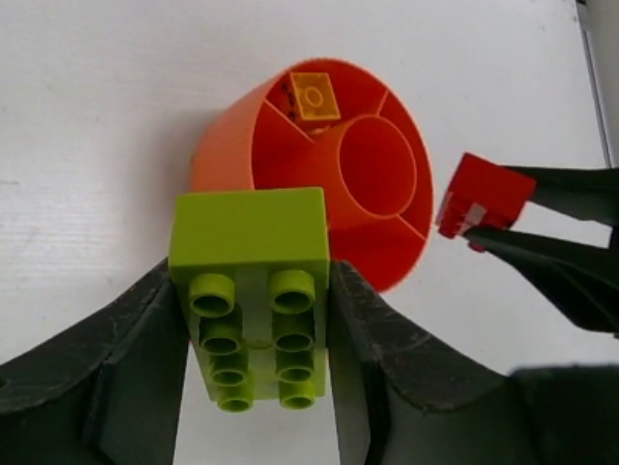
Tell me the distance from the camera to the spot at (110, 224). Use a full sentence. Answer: The estimated depth of the spot at (110, 224) from the camera is 14.6 inches.
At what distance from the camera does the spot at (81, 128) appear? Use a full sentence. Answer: From the look of it, the spot at (81, 128) is 14.4 inches from the camera.
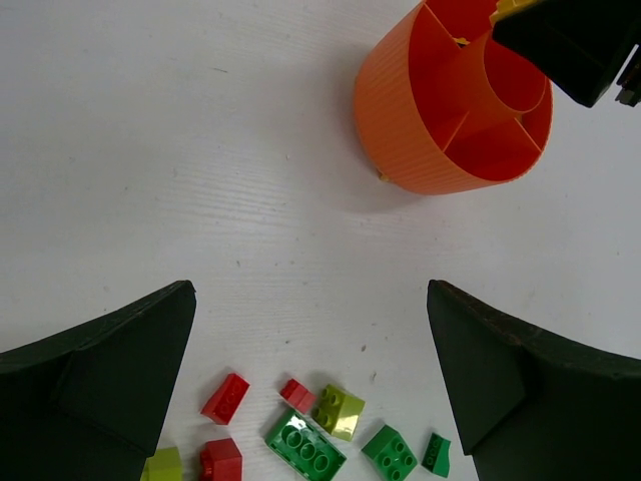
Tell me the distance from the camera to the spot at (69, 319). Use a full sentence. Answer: The estimated depth of the spot at (69, 319) from the camera is 9.8 inches.
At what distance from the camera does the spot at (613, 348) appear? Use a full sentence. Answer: From the look of it, the spot at (613, 348) is 19.5 inches from the camera.
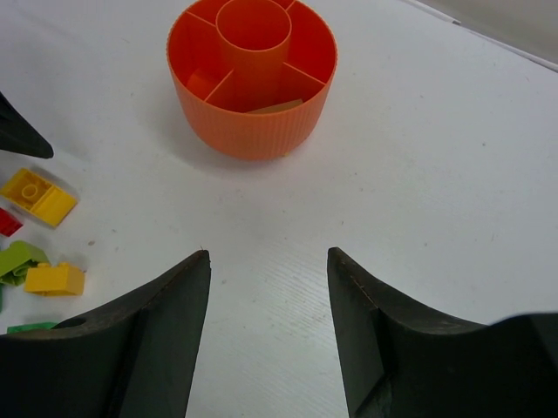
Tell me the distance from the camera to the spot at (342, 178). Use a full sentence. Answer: The estimated depth of the spot at (342, 178) from the camera is 14.5 inches.
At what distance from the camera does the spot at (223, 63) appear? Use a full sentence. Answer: From the look of it, the spot at (223, 63) is 11.3 inches from the camera.
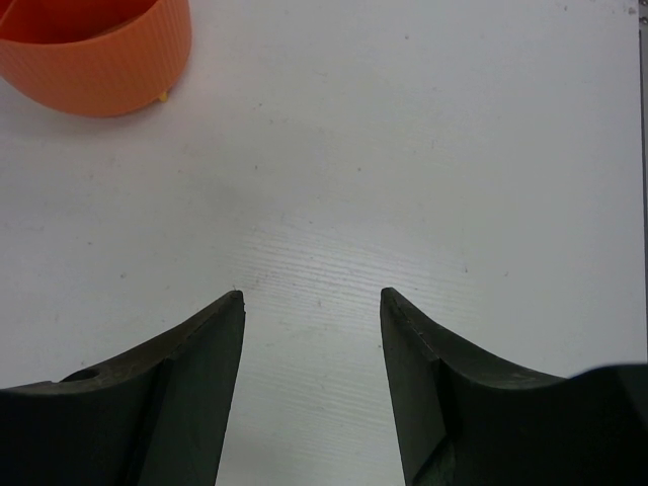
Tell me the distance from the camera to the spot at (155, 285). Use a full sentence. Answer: The estimated depth of the spot at (155, 285) from the camera is 11.5 inches.
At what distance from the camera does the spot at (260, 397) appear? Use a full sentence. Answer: From the look of it, the spot at (260, 397) is 11.2 inches from the camera.
